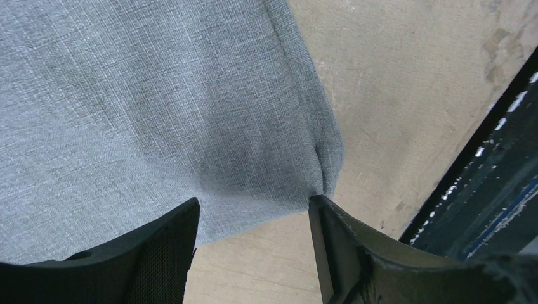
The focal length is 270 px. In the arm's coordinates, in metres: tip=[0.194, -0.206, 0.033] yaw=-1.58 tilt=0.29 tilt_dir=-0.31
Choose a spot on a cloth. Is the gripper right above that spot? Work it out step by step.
Cloth: at (165, 107)
Where the gripper would land: (257, 185)
Offset right in the picture ≈ -0.044 m
Offset up in the picture ≈ 0.049 m
Picture right, in the arm's axes = (cos(yaw), sin(yaw)) = (cos(-1.58), sin(-1.58)) = (-0.009, -1.000)
Picture up, in the arm's axes = (-sin(yaw), cos(yaw)) = (1.000, -0.009)
Move = offset right × picture right + offset up × picture up = -0.044 × (-0.009, -1.000) + 0.049 × (1.000, -0.009) = (0.049, 0.044) m
New position = tip + move = (0.194, -0.206) + (0.049, 0.044) = (0.243, -0.162) m
Length of the move = √(0.049² + 0.044²) = 0.066 m
Lined up (within 0.02 m)? 0.066 ≥ 0.02, so no
